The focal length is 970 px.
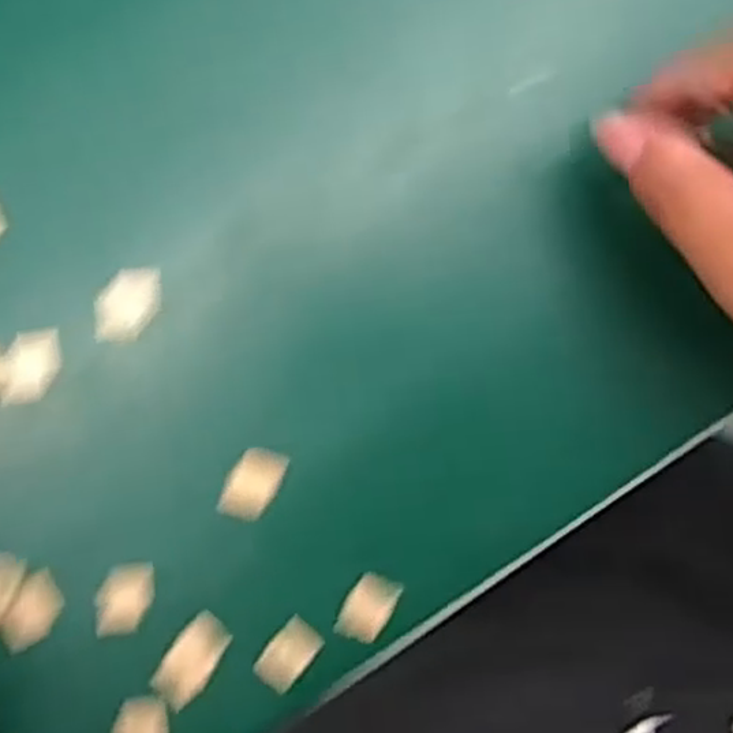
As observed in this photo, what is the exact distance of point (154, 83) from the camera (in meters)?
0.415

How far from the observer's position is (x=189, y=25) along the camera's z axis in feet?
1.357

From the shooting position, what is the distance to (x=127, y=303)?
336 mm

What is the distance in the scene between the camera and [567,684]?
0.326 m

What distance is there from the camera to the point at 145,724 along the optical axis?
349 mm

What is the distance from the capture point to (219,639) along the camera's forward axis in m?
0.349
